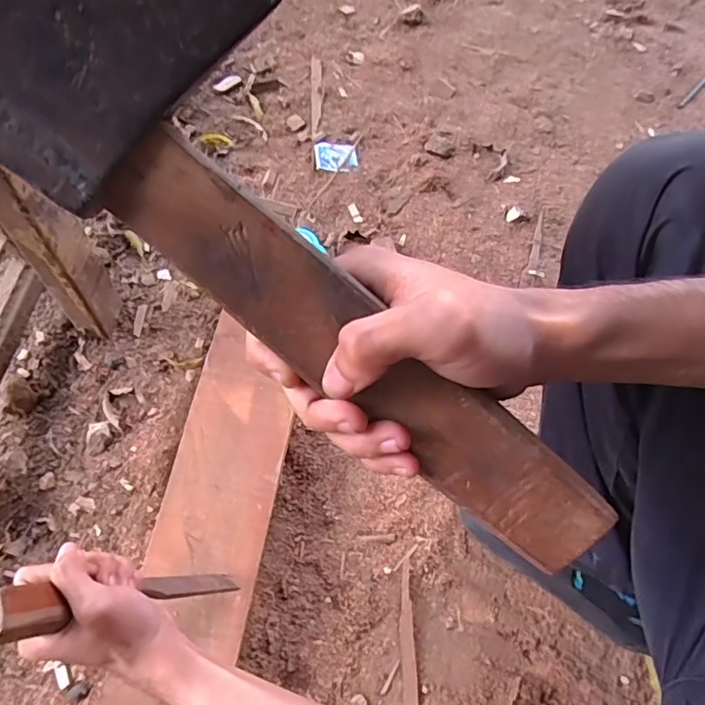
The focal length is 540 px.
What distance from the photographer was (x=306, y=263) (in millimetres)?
206

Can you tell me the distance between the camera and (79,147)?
0.586 ft

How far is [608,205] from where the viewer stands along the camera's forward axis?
0.359m

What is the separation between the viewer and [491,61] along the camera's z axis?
103.8cm

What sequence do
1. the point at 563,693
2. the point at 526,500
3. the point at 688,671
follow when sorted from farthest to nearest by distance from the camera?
the point at 563,693
the point at 688,671
the point at 526,500

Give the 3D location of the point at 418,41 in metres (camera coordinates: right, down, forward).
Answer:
(0.123, -0.585, 1.042)

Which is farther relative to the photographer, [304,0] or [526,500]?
[304,0]

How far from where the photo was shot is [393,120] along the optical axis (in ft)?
3.065

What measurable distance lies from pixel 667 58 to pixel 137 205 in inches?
46.98

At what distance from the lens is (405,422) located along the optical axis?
9.16 inches

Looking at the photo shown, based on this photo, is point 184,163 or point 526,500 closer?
point 184,163

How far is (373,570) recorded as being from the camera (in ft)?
1.948

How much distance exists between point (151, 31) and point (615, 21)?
47.99 inches

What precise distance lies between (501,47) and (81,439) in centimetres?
100.7

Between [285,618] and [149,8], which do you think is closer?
[149,8]

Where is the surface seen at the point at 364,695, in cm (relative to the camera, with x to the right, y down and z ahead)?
(1.3, 35.2, 53.9)

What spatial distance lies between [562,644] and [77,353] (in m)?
0.668

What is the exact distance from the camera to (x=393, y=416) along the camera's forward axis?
0.231 meters

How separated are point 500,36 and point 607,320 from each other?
1.029 meters

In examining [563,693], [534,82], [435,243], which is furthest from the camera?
[534,82]

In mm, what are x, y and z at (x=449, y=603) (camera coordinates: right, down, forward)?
(108, 280, 593)

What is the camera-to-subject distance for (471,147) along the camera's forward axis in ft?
3.019

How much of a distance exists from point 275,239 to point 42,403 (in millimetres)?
593
